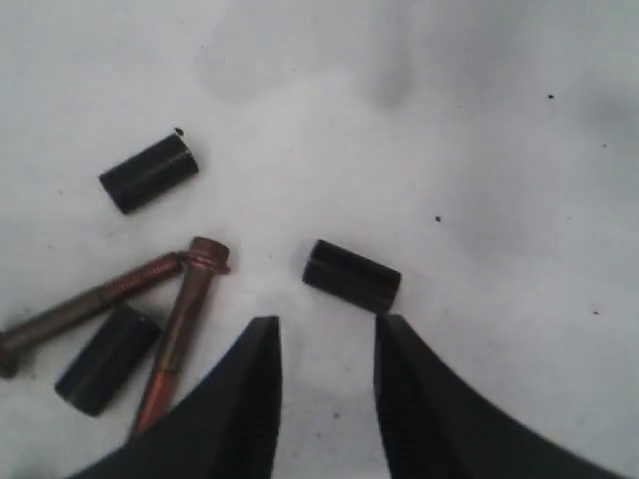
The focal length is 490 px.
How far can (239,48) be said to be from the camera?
8.84 inches

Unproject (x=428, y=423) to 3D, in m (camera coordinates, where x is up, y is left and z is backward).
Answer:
(-0.030, -0.016, -0.072)

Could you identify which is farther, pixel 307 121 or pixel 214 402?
pixel 307 121

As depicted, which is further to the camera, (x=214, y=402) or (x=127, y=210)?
(x=127, y=210)

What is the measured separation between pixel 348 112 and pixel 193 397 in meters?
0.160

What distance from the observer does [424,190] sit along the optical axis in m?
0.208

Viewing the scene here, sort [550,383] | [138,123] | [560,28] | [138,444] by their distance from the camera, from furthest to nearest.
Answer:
[560,28], [138,123], [550,383], [138,444]

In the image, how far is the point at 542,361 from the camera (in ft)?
0.617

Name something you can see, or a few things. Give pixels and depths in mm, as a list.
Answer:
- black sleeve [351,276]: 178 mm
- white worktop [499,150]: 219 mm

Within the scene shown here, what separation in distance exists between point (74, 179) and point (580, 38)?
242 millimetres

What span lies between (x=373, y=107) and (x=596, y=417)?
150 millimetres

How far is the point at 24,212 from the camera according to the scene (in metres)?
0.190

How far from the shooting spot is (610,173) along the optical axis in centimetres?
22.0

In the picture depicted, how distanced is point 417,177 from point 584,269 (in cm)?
7.7

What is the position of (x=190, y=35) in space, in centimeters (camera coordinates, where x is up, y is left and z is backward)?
(8.3, 5.9, -22.5)

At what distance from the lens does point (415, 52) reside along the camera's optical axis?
0.233 meters

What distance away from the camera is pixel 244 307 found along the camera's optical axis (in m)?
0.184

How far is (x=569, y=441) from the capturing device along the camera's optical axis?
7.04 inches
